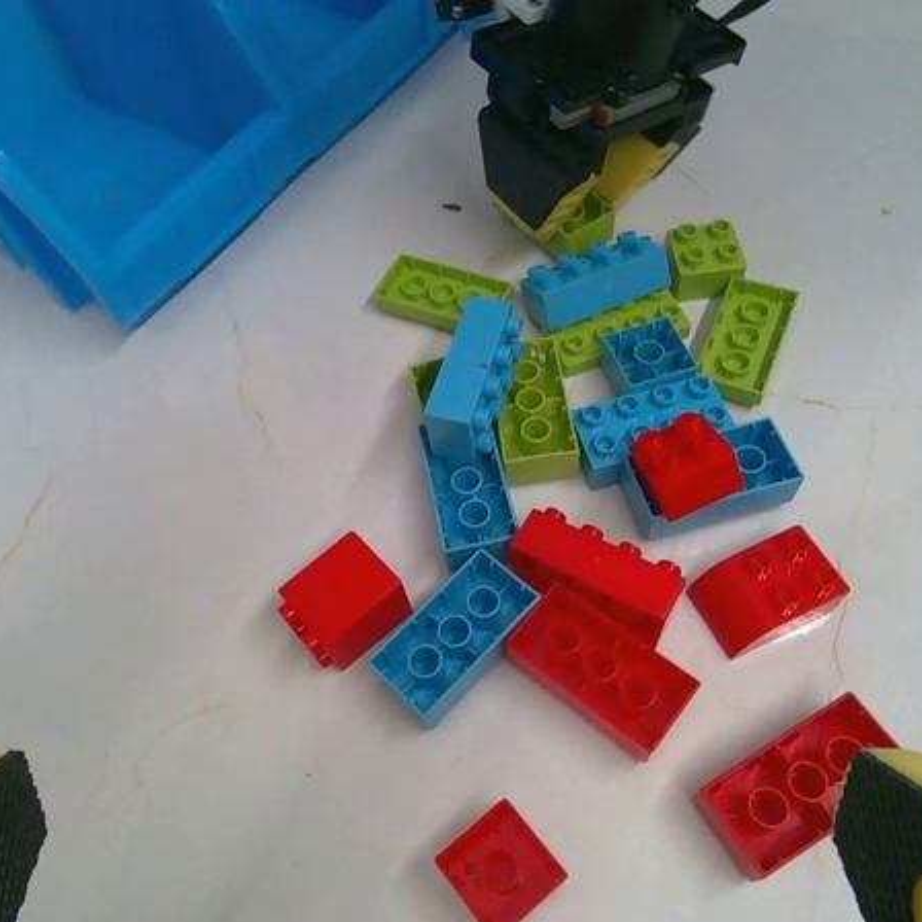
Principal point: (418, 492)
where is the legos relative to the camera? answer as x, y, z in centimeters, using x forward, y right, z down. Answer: (34.4, 7.9, -0.7)
